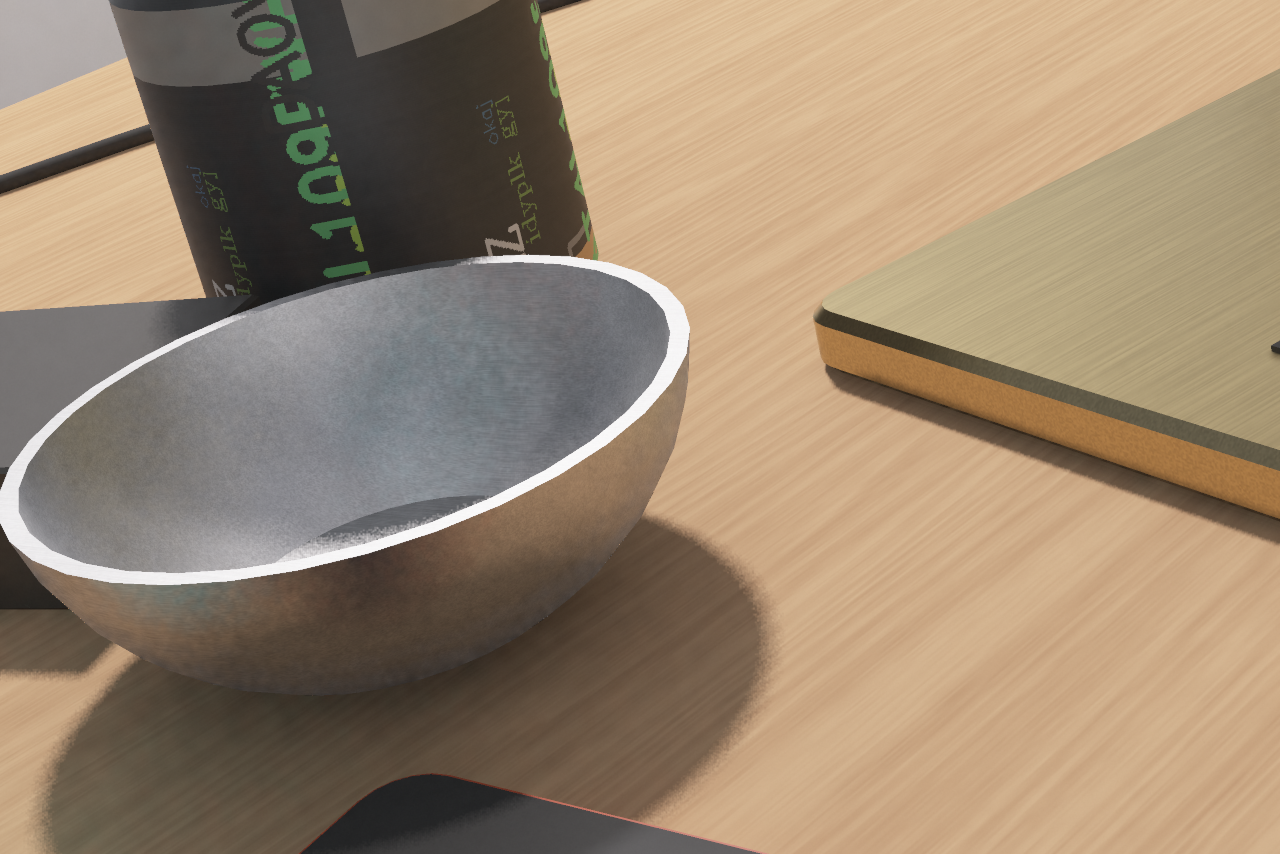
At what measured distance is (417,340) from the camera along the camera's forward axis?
14.85 inches

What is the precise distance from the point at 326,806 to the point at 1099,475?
5.01 inches

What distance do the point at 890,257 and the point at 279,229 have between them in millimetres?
120

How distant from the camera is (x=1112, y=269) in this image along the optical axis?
373mm

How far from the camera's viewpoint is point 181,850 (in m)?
0.30

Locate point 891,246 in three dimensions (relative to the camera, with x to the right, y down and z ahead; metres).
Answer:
(0.051, -0.036, 0.437)

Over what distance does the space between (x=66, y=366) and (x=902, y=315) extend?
0.498 ft

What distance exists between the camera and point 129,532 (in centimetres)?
34.9

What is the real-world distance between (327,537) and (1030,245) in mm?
135

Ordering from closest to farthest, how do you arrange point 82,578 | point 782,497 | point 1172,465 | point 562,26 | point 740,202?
1. point 82,578
2. point 1172,465
3. point 782,497
4. point 740,202
5. point 562,26

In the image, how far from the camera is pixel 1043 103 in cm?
49.5

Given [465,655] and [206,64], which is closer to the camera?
[465,655]

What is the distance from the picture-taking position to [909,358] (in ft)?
1.20

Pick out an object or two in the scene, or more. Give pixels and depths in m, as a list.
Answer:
- bowl (356, 464): 0.374 m

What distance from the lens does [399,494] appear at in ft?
1.22

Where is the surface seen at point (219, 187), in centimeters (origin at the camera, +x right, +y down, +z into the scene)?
(-7.9, -4.5, 41.0)

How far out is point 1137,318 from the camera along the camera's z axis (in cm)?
35.4

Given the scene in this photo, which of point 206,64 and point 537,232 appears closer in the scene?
point 206,64
